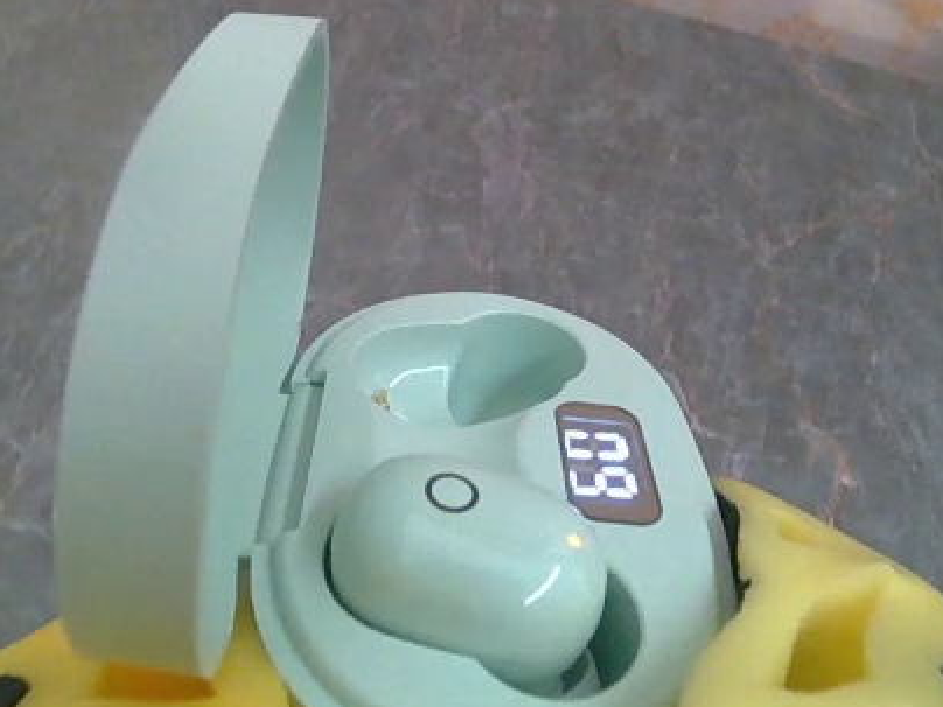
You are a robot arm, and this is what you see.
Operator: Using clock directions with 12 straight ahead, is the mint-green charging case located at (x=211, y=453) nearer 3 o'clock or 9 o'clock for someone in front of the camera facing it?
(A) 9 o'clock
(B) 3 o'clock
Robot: (B) 3 o'clock
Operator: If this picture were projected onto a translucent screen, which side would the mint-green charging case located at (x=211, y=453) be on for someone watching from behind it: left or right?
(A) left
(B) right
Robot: (B) right
